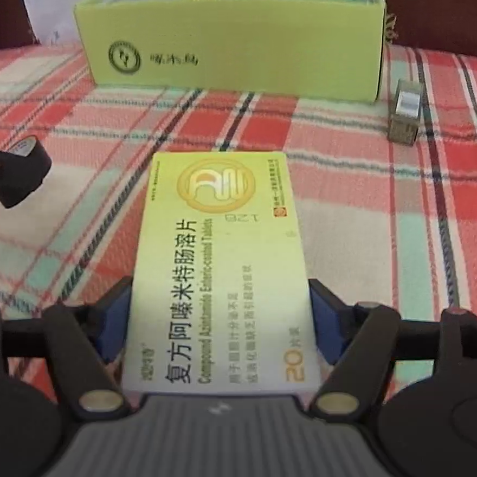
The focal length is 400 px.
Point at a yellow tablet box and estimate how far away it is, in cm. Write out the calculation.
Position in the image: (220, 265)
Endpoints: (134, 273), (306, 273)
Apparent size = 306 - 134 = 172 px
Actual size ≈ 5.9 cm
Depth = focal length * actual size / apparent size = 400 * 5.9 / 172 = 13.7 cm
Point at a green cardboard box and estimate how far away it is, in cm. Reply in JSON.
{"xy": [234, 53], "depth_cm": 32.4}
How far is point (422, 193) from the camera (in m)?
0.238
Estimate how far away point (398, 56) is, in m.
0.380
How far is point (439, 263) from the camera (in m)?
0.197
